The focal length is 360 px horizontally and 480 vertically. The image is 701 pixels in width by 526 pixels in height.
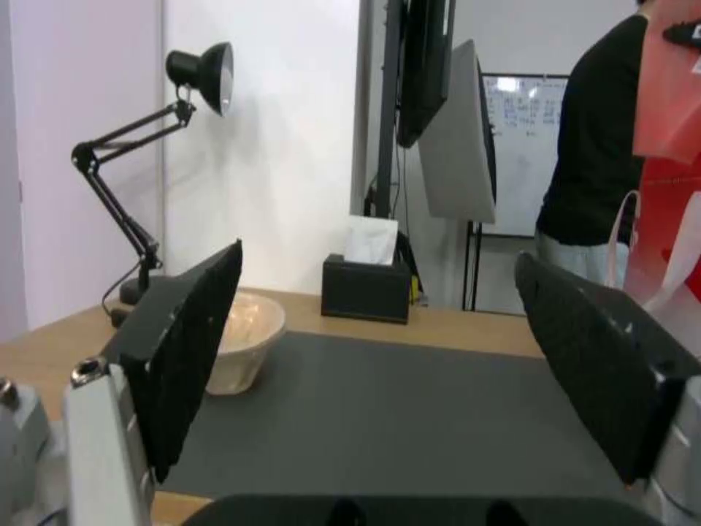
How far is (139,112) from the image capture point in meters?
0.943

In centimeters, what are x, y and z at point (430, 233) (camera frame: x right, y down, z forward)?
(69.6, -19.9, 304.2)

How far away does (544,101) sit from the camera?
2.570m

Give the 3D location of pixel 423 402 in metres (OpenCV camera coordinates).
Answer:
(0.102, 0.144, 0.491)

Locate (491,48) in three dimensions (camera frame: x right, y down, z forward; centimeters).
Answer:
(107.9, -123.0, 268.0)

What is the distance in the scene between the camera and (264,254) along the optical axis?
3.210 feet

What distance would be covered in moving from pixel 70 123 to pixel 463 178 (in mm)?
1690

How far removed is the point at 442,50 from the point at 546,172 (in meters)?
2.162

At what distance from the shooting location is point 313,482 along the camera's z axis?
0.344 metres

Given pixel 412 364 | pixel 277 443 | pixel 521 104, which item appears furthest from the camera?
pixel 521 104

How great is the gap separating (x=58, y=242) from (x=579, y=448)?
1259 millimetres

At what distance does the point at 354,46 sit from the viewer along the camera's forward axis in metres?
0.909

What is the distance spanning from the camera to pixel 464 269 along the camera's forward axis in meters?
3.036

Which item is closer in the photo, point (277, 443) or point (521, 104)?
point (277, 443)

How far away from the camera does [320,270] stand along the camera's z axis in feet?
3.170

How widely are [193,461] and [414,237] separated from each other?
9.223ft

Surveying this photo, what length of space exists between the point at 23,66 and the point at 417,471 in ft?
4.095

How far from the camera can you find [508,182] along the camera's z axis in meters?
2.667

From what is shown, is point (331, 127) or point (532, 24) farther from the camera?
point (532, 24)

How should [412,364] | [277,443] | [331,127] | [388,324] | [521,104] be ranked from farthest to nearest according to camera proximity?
[521,104] > [331,127] > [388,324] > [412,364] > [277,443]

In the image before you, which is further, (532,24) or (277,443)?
(532,24)

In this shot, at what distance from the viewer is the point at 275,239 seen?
972 mm

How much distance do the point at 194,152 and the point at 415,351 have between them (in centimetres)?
72.5
